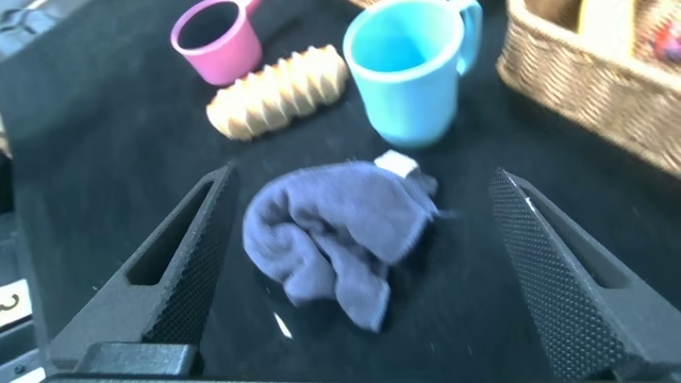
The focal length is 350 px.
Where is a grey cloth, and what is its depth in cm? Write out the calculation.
Pixel: (330, 239)
Opposite edges: (250, 202), (406, 256)
Span in the image = √((406 - 250)² + (256 - 202)²) = 165 px
True span ≈ 11.9 cm
Depth = focal length · true span / span in the image = 350 · 11.9 / 165 = 25.2 cm
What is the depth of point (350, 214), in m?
0.229
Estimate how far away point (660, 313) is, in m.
0.072
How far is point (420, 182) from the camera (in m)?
0.261
